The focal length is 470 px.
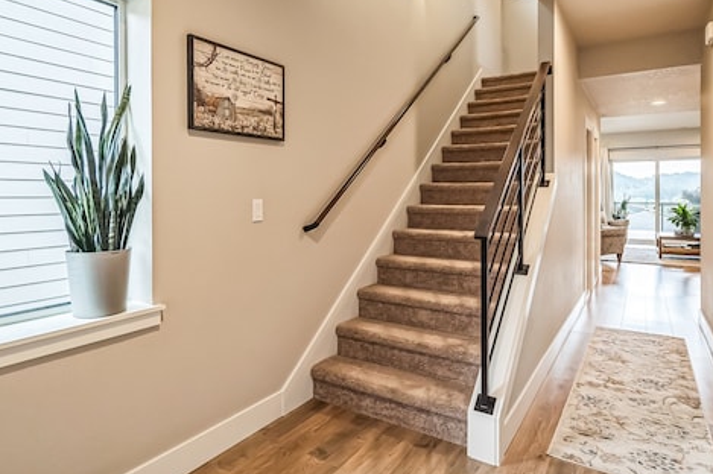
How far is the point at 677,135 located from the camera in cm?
971

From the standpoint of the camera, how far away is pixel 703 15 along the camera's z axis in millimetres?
3600

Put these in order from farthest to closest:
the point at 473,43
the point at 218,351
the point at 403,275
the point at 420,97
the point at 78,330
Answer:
1. the point at 473,43
2. the point at 420,97
3. the point at 403,275
4. the point at 218,351
5. the point at 78,330

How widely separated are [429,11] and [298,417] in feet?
11.0

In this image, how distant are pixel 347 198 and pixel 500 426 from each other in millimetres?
1514

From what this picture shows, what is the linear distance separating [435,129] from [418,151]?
0.42 meters

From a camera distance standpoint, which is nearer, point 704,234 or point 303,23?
point 303,23

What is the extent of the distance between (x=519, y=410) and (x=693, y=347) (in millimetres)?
2207

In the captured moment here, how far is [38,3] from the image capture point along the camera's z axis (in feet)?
5.21

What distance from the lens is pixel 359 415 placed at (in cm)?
255

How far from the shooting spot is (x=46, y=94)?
1625mm

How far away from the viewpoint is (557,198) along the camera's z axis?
323 centimetres

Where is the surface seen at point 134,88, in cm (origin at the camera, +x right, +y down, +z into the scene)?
(-87, -58, 181)

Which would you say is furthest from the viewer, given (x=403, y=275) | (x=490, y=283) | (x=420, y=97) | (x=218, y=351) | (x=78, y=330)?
(x=420, y=97)

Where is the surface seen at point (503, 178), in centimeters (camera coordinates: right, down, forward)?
(69, -28, 222)

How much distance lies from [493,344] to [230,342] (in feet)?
4.12

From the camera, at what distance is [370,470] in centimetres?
207

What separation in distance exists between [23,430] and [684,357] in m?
3.97

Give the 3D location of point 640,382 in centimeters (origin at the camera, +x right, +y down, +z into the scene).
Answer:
(180, 91, 307)

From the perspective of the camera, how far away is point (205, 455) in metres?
2.11

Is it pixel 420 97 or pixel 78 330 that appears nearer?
pixel 78 330

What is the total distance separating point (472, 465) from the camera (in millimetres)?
2102

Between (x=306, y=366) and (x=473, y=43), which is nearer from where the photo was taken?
(x=306, y=366)
